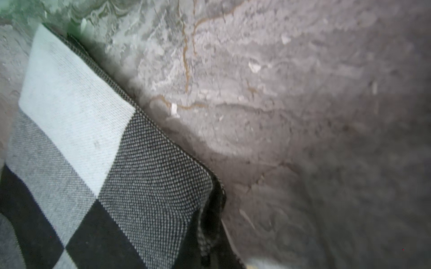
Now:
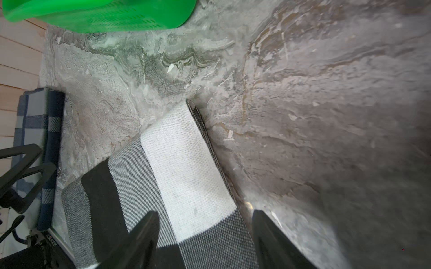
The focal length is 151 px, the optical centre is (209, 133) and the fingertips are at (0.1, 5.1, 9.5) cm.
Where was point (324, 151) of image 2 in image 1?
[303, 113]
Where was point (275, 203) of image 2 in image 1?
[243, 197]
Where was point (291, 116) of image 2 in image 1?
[253, 66]
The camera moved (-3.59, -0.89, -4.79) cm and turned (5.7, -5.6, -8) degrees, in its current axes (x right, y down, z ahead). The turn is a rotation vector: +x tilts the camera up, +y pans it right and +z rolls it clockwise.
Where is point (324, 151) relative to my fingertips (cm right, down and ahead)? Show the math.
Same point in image 1: (303, 113)
Lens distortion: small
Without the rotation = (303, 113) rotated by (-5.7, 5.6, 8) degrees = (325, 142)
Disparity in y = 142 − 151 = -9 px, too small to triangulate
Depth by eye ≈ 12.3 cm
Right of the camera = (x − centre x) × depth / focal length = (324 − 209) × 12.3 / 151 = 9.4 cm
Down from the camera = (y − centre y) × depth / focal length = (151 − 133) × 12.3 / 151 = 1.5 cm
From the fingertips = (right, down, depth) − fingertips = (9.4, 1.5, 12.3) − (0.1, 5.1, 9.5) = (9.3, -3.6, 2.8) cm
Between the fingers? no
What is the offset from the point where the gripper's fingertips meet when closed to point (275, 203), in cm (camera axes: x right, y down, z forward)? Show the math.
Same point in image 1: (243, 197)
Lens distortion: small
Without the rotation = (243, 197) rotated by (-5.7, 5.6, 8) degrees = (250, 223)
Disparity in x = 250 − 275 = -25 px
Pixels from centre = 250 − 209 = 41 px
Depth = (focal length × move right − pixels from centre × move ahead) / disparity = (151 × (-3.59) − 41 × (-4.79)) / (-25) = (-542.09 − (-196.39)) / (-25) = -345.7 / (-25) = 13.8 cm
Right of the camera ≈ 6.1 cm
Down from the camera ≈ 6.0 cm
From the fingertips = (right, down, depth) − fingertips = (6.1, 6.0, 13.8) − (0.1, 5.1, 9.5) = (6.0, 0.9, 4.3) cm
Between the fingers? no
